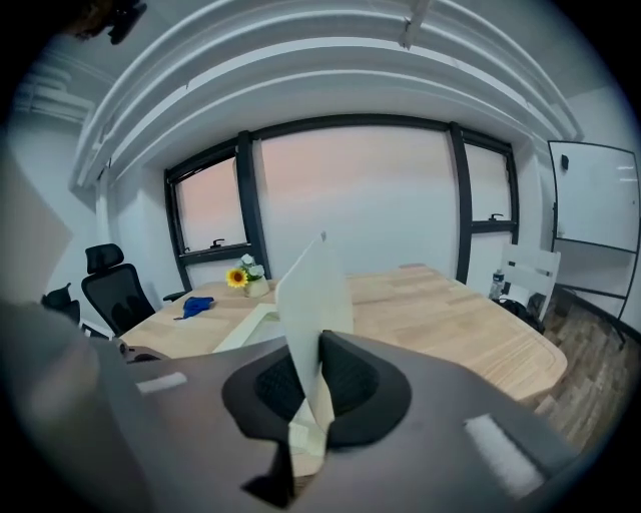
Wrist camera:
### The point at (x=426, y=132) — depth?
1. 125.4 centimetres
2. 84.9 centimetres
2

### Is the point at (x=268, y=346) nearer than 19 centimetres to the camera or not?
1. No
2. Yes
2

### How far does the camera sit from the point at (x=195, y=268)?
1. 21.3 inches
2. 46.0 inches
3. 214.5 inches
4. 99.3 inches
2

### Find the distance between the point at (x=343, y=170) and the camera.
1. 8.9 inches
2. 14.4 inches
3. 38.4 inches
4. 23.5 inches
3

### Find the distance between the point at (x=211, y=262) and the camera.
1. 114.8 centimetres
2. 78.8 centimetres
1

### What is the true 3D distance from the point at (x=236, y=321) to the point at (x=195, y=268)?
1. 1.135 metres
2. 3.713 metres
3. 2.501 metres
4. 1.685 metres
1

